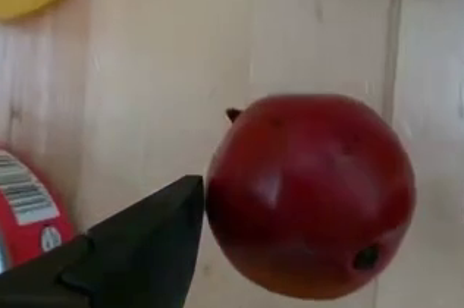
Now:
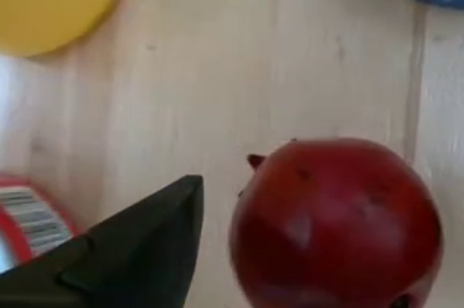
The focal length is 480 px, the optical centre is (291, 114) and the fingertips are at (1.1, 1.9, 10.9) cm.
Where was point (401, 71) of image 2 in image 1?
[379, 26]
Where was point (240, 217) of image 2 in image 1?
[216, 170]
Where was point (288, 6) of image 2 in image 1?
out of view
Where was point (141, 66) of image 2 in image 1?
[118, 29]
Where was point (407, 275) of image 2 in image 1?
[378, 225]
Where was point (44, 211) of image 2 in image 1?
[23, 174]
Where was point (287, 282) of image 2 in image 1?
[260, 233]
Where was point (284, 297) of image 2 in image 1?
[258, 247]
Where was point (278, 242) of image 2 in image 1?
[253, 194]
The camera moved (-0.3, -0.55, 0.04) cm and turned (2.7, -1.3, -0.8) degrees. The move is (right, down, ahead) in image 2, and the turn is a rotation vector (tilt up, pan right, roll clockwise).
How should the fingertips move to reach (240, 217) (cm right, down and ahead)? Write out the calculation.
Same point in image 1: (216, 170)
Lens distortion: small
Without the rotation = (216, 170) rotated by (-2.7, 1.3, 0.8) degrees = (226, 192)
Shift in y = 192 - 217 = -25 px
Pixels from centre = 192 - 114 = 78 px
Depth = (focal length * move down - pixels from centre * move ahead) / shift = (480 * (-0.55) - 78 * 0.04) / (-25) = (-264 - 3.12) / (-25) = -267.12 / (-25) = 10.7 cm
Right of the camera = (x - centre x) * depth / focal length = (240 - 291) * 10.7 / 480 = -1.1 cm
Down from the camera = (y - centre y) * depth / focal length = (217 - 114) * 10.7 / 480 = 2.3 cm
From the fingertips = (right, down, depth) - fingertips = (-1.1, 2.3, 10.7) - (1.1, 1.9, 10.9) = (-2.2, 0.4, -0.2) cm
Between the fingers? maybe
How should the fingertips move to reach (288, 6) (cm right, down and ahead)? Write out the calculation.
Same point in image 1: out of view, so can't triangulate
Depth: about 14.5 cm
Right of the camera = (x - centre x) * depth / focal length = (288 - 291) * 14.5 / 480 = -0.1 cm
Down from the camera = (y - centre y) * depth / focal length = (6 - 114) * 14.5 / 480 = -3.3 cm
From the fingertips = (right, down, depth) - fingertips = (-0.1, -3.3, 14.5) - (1.1, 1.9, 10.9) = (-1.2, -5.2, 3.6) cm
Between the fingers? no
